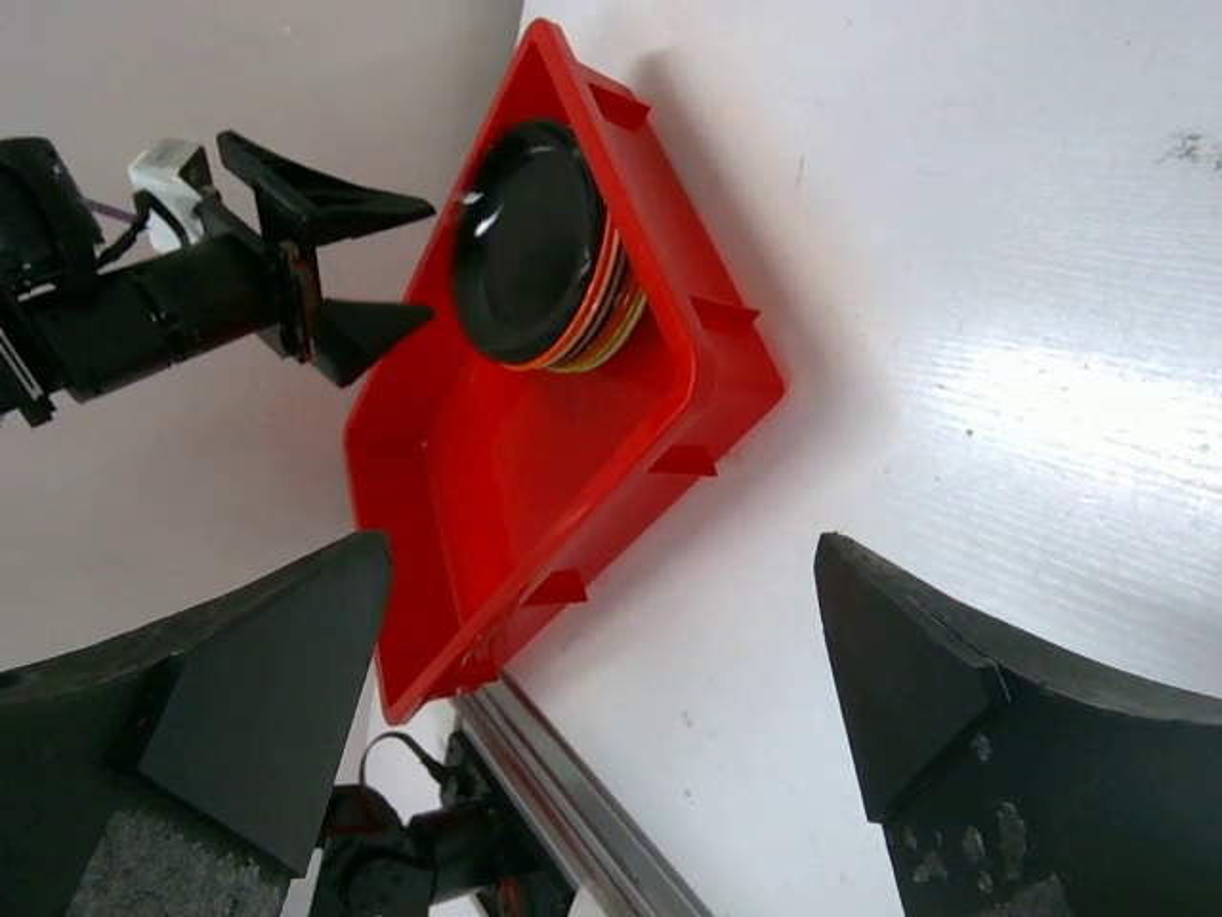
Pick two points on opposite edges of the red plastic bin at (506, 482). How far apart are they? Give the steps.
Physical span: about 40.1 cm
Opposite edges: (423, 702), (673, 170)
Apparent span = sqrt((673 - 423)^2 + (702 - 170)^2) = 588 px
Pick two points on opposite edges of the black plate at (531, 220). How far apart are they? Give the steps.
Physical span: about 14.7 cm
Opposite edges: (503, 362), (553, 122)
Apparent span = sqrt((553 - 503)^2 + (362 - 122)^2) = 245 px
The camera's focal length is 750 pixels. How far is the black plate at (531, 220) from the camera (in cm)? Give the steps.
Depth = focal length * physical span / apparent span = 750 * 14.7 / 245 = 45.0 cm
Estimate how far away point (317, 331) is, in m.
0.468
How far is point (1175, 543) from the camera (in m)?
0.236
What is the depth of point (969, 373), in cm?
29.5
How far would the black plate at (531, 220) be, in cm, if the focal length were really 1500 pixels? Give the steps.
Depth = focal length * physical span / apparent span = 1500 * 14.7 / 245 = 90.0 cm
